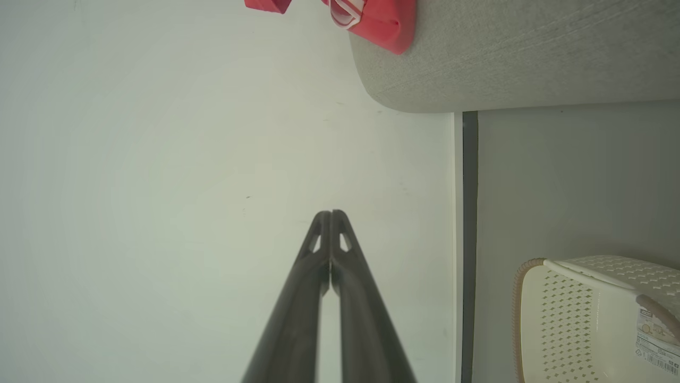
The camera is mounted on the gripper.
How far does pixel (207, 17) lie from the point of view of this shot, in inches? It's about 20.2 inches away.
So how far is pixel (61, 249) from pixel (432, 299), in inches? Approximately 37.8 inches.
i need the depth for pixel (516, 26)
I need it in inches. It's about 6.1 inches away.
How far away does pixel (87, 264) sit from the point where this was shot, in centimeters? It's roughly 59.5 centimeters from the lens.
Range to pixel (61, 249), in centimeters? I'd say 57.7 centimeters.
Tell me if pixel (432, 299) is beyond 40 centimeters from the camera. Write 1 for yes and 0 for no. 1
